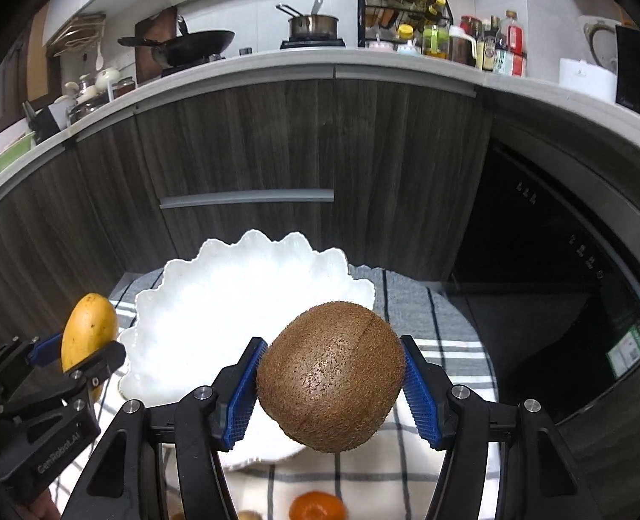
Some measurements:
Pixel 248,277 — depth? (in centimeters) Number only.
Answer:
34.5
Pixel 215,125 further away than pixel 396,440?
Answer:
yes
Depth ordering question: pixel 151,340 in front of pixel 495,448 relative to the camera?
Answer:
no
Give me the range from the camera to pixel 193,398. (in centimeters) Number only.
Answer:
6.5
